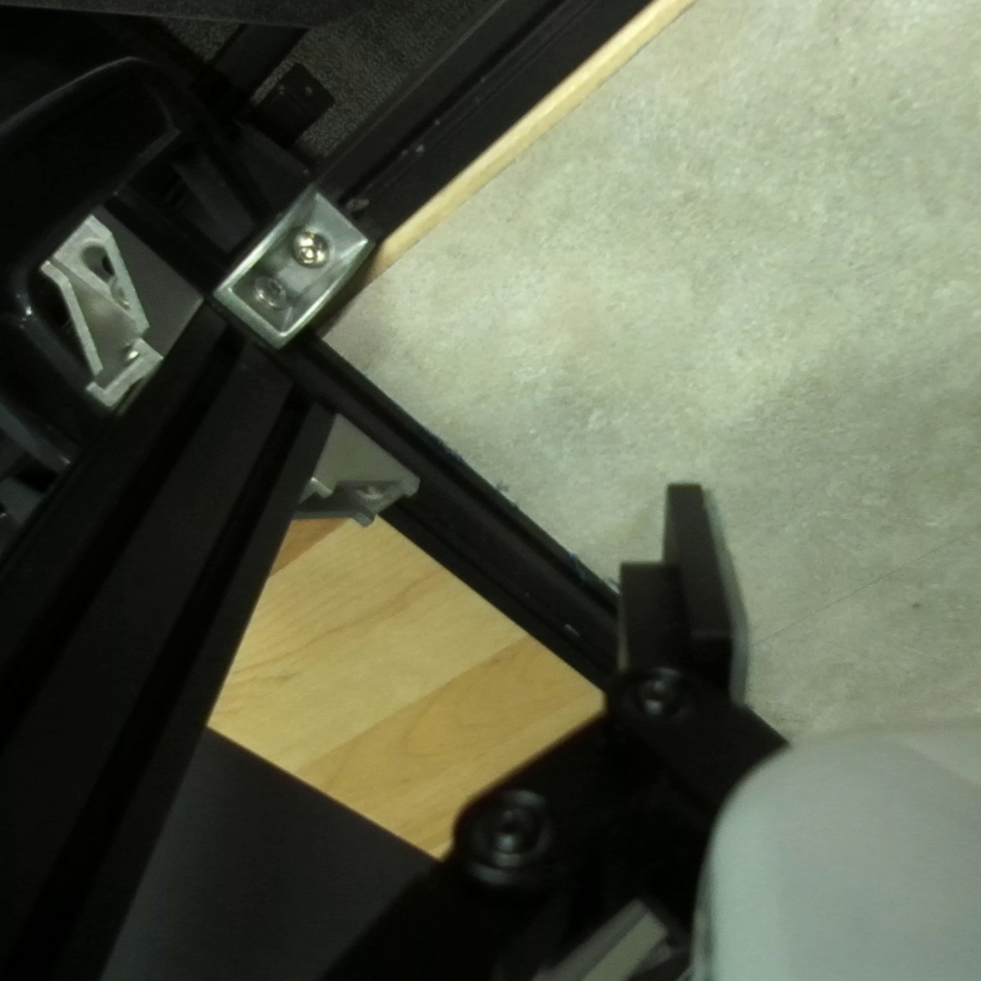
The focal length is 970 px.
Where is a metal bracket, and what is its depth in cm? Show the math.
Position in the image: (307, 253)
Edges: (246, 322), (345, 215)
Span in the image = sqrt((345 - 246)^2 + (322 - 215)^2) = 146 px
True span ≈ 3.4 cm
Depth = focal length * true span / span in the image = 970 * 3.4 / 146 = 22.6 cm
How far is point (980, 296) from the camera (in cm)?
24.1
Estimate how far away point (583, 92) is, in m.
0.212
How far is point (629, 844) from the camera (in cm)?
10.2
